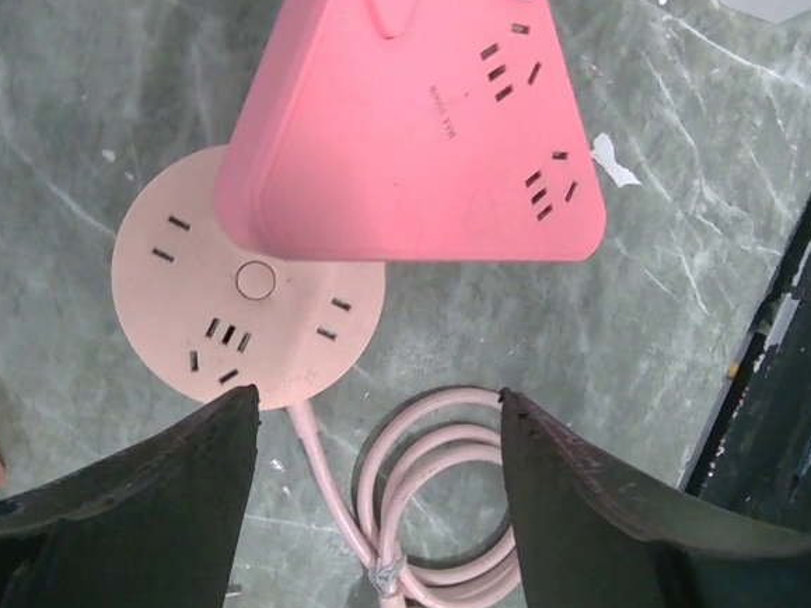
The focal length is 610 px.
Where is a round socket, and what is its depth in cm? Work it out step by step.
Position in the image: (237, 318)
Opposite edges: (127, 216), (343, 373)
Apparent span = √((343 - 127)² + (373 - 216)²) = 267 px
True span ≈ 9.8 cm
Depth = focal length · true span / apparent span = 610 · 9.8 / 267 = 22.4 cm
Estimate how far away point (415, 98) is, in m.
0.161
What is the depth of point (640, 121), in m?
0.297
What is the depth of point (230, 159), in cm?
15.4
